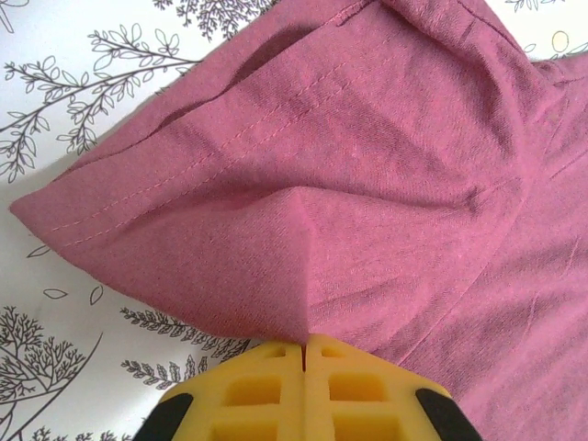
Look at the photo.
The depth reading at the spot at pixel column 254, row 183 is 4.7 inches.
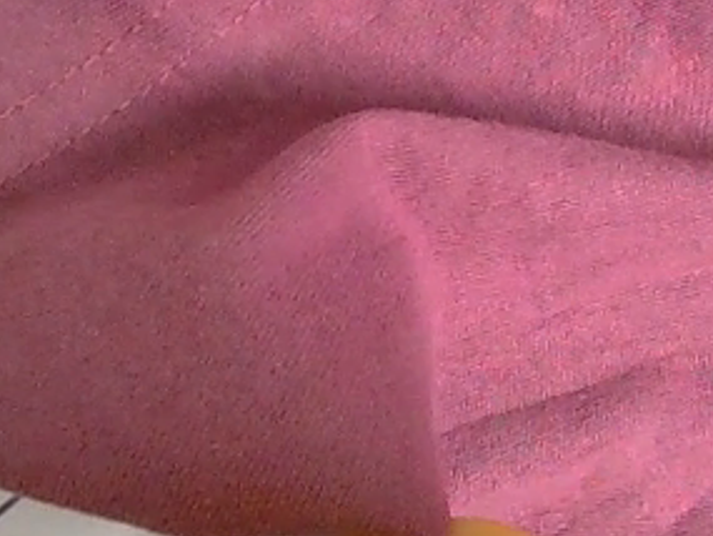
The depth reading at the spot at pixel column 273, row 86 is 4.7 inches.
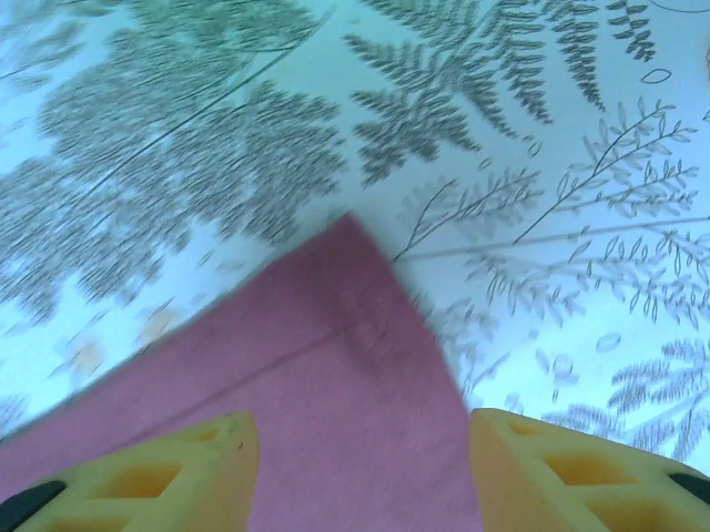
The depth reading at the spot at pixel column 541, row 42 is 5.8 inches.
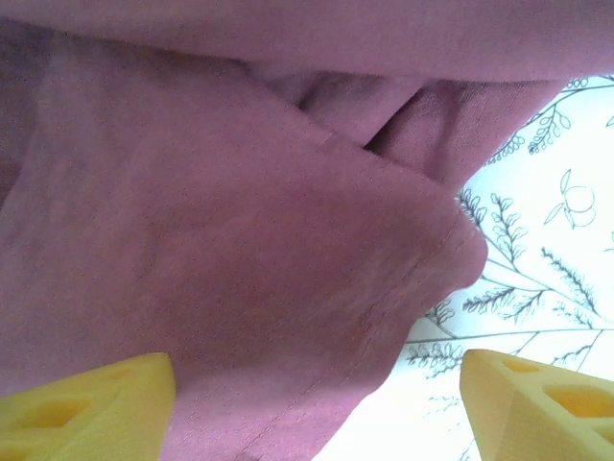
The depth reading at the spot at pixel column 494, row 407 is 3.1 inches.
